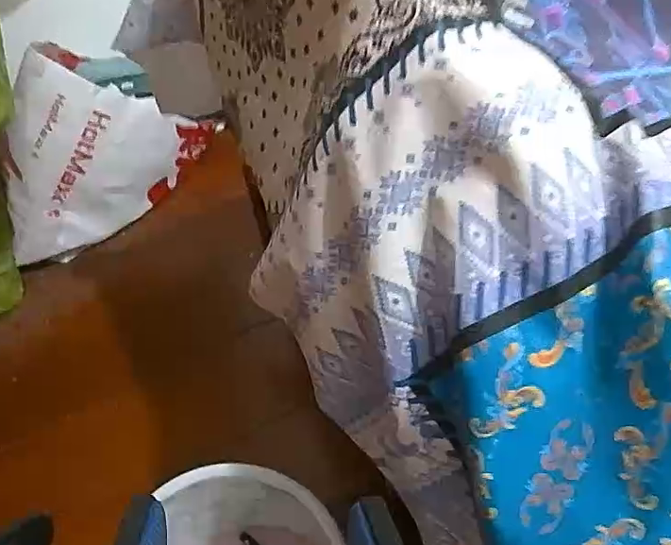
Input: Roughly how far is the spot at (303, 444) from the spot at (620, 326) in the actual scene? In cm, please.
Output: 49.1 cm
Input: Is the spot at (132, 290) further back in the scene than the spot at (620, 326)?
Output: Yep
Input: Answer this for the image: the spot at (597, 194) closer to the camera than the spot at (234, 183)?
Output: Yep
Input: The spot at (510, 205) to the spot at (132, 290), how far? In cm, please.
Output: 65.9 cm
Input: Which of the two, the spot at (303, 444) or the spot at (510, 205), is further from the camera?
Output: The spot at (303, 444)
